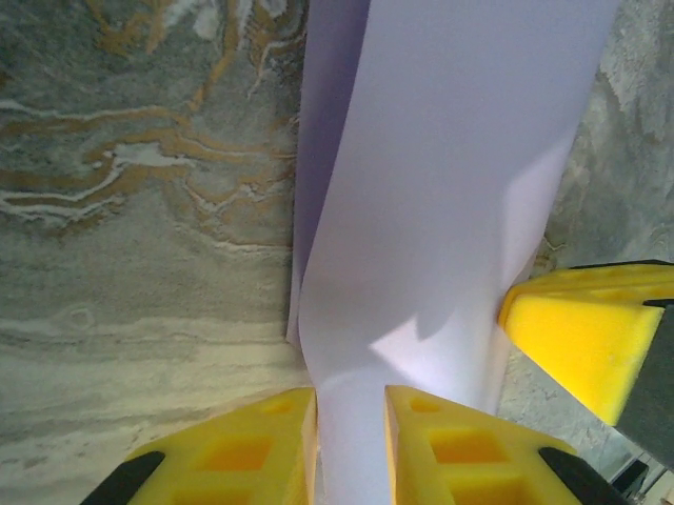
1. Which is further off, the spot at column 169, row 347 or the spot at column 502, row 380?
the spot at column 502, row 380
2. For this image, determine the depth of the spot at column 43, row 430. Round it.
about 7 cm
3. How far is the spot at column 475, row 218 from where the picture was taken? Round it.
about 11 cm
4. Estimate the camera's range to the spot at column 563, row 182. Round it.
about 14 cm
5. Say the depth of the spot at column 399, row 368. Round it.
about 12 cm
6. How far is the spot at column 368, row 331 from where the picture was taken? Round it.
about 10 cm
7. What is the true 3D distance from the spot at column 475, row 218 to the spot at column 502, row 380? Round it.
about 8 cm
